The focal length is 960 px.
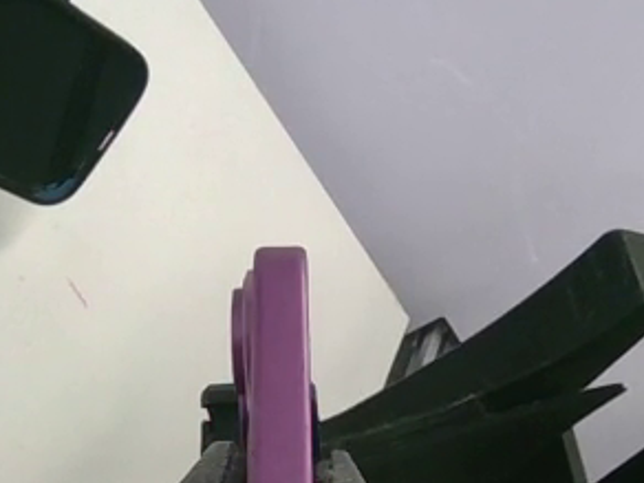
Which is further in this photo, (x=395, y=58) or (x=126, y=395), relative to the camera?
(x=395, y=58)

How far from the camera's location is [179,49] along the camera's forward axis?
66.6cm

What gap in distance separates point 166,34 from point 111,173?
15.3 cm

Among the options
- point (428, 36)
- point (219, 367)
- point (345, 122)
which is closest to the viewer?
point (219, 367)

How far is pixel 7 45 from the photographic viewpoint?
354 millimetres

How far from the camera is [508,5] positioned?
2.295 ft

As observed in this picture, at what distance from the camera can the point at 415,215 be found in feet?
2.589

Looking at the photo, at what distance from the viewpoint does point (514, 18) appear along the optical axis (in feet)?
2.304

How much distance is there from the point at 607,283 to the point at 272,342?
112 millimetres

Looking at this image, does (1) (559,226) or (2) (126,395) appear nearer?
(2) (126,395)

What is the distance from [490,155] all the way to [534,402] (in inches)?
21.45

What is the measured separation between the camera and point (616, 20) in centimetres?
68.5

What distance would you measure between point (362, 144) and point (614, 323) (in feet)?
1.899

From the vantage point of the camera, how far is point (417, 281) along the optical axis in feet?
2.672

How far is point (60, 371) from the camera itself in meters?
0.446

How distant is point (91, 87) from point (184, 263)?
19.8cm

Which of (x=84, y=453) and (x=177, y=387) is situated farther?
(x=177, y=387)

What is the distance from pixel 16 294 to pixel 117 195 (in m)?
0.112

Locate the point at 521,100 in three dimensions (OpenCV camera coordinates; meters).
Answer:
(0.148, -0.103, 0.726)

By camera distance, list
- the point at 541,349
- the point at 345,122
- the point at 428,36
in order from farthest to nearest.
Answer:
the point at 345,122, the point at 428,36, the point at 541,349

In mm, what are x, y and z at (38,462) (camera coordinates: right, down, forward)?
(-125, 97, 411)

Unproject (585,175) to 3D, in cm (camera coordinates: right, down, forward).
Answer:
(20.0, -4.9, 73.7)

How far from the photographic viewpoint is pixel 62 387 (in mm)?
444
